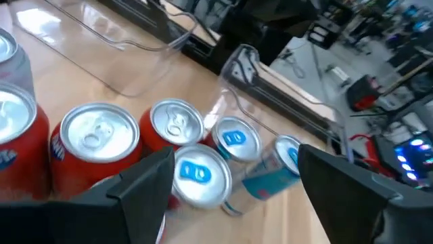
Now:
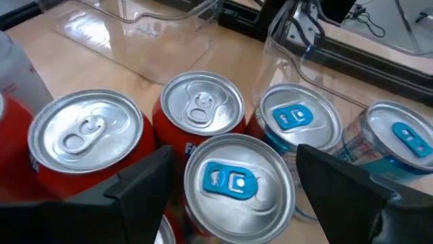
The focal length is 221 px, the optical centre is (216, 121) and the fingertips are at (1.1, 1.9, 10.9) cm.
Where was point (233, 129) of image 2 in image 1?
[197, 142]
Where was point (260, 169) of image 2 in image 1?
[213, 168]
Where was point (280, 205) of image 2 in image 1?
[222, 188]
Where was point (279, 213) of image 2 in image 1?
[221, 192]
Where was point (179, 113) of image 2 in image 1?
[162, 127]
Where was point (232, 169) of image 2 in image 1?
[197, 166]
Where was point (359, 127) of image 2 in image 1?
[271, 149]
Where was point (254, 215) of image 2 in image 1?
[207, 191]
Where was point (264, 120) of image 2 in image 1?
[218, 139]
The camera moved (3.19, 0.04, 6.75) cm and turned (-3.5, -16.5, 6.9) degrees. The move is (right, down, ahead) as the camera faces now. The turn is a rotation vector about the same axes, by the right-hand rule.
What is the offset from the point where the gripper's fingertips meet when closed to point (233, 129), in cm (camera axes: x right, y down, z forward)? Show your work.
Match in image 1: (197, 142)
Lens distortion: small
Without the rotation = (197, 142) rotated by (3.5, 16.5, -6.9) degrees = (263, 127)
Shift in x = 263 − 233 = 30 px
Pixels from centre = 263 − 216 = 47 px
Depth = (focal length × move right − pixels from centre × move ahead) / shift = (221 × 3.19 − 47 × 6.75) / 30 = (704.99 − 317.25) / 30 = 387.74 / 30 = 12.9 cm
Right of the camera = (x − centre x) × depth / focal length = (233 − 216) × 12.9 / 221 = 1.0 cm
Down from the camera = (y − centre y) × depth / focal length = (129 − 121) × 12.9 / 221 = 0.5 cm
Offset = (right, down, depth) − fingertips = (1.0, 0.5, 12.9) − (1.1, 1.9, 10.9) = (-0.1, -1.4, 2.0) cm
Between the fingers? no
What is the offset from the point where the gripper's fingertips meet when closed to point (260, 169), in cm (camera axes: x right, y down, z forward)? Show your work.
Match in image 1: (213, 168)
Lens distortion: small
Without the rotation = (213, 168) rotated by (3.5, 16.5, -6.9) degrees = (283, 152)
Shift in x = 283 − 260 = 23 px
Pixels from centre = 283 − 216 = 67 px
Depth = (focal length × move right − pixels from centre × move ahead) / shift = (221 × 3.19 − 67 × 6.75) / 23 = (704.99 − 452.25) / 23 = 252.74 / 23 = 11.0 cm
Right of the camera = (x − centre x) × depth / focal length = (260 − 216) × 11.0 / 221 = 2.2 cm
Down from the camera = (y − centre y) × depth / focal length = (169 − 121) × 11.0 / 221 = 2.4 cm
Offset = (right, down, depth) − fingertips = (2.2, 2.4, 11.0) − (1.1, 1.9, 10.9) = (1.1, 0.5, 0.1) cm
Between the fingers? yes
